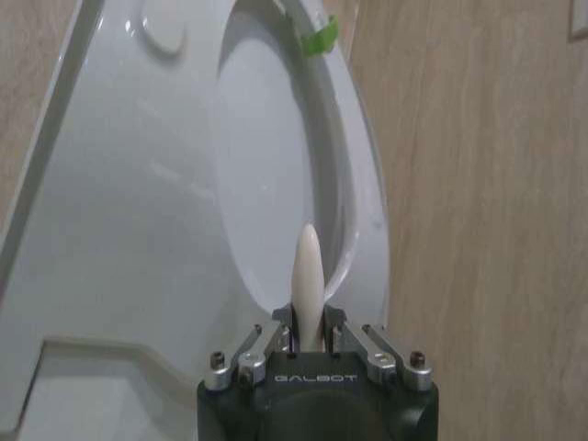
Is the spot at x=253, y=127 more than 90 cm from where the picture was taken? no
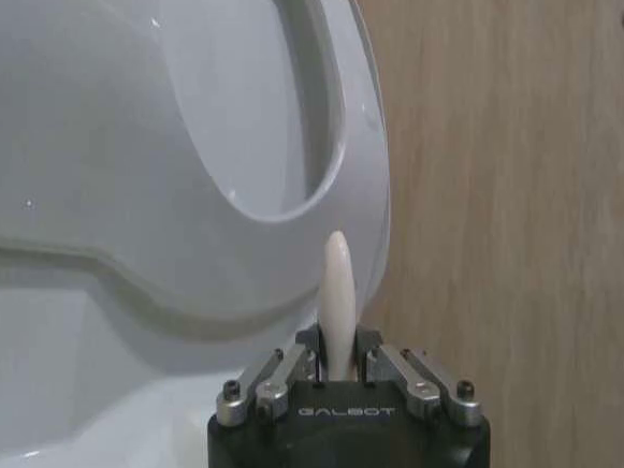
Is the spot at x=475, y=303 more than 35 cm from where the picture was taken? yes
